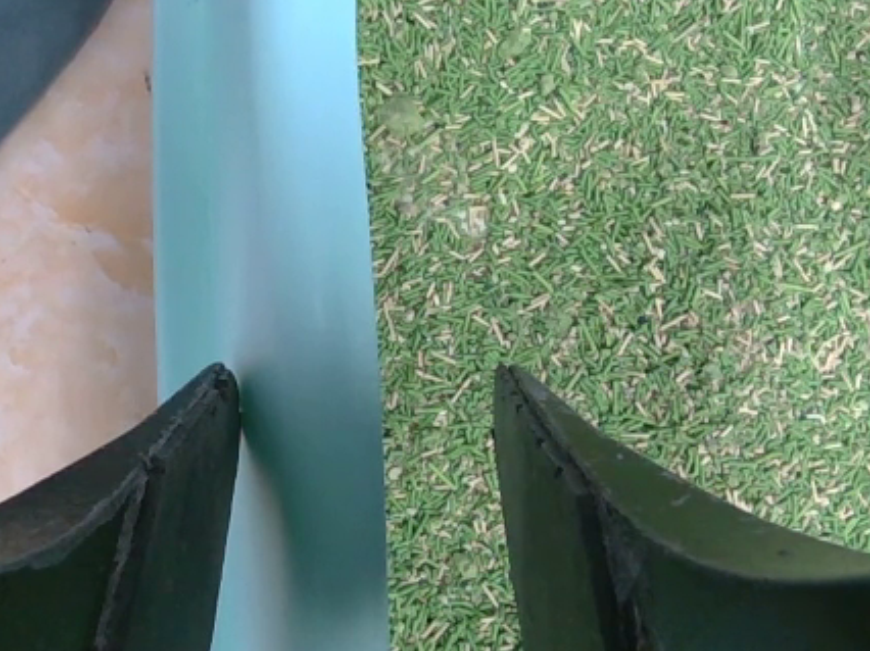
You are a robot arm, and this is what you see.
What distance is the green litter from the camera at? Report lengths in cm. No need to be exact. Just the number.
29
What distance is the litter box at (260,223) from the camera at? Report lengths in cm. No need to be exact. Just the number.
12
how far sideways is the green litter from the tool tip
Report lengths in cm. No need to be exact.
right: 11
